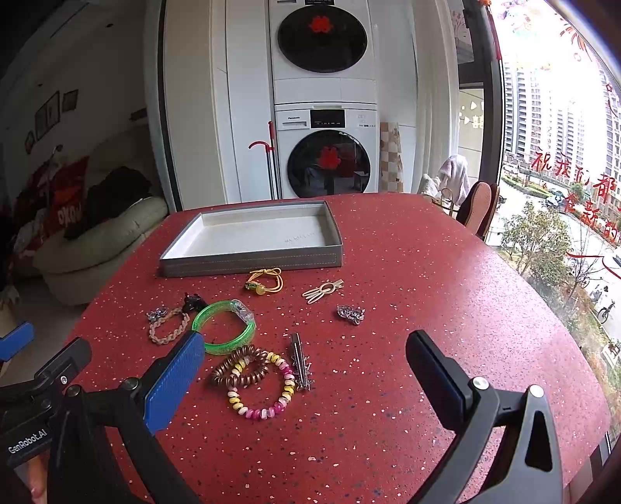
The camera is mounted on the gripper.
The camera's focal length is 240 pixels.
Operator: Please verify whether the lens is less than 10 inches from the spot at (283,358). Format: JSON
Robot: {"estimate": true}
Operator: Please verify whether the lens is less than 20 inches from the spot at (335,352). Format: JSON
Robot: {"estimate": true}
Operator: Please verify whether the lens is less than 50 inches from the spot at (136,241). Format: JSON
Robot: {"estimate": true}
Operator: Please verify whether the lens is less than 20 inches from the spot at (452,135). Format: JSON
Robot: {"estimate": false}
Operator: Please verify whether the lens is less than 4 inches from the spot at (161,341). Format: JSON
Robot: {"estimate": false}
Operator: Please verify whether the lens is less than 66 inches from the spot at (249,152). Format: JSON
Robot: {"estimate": true}
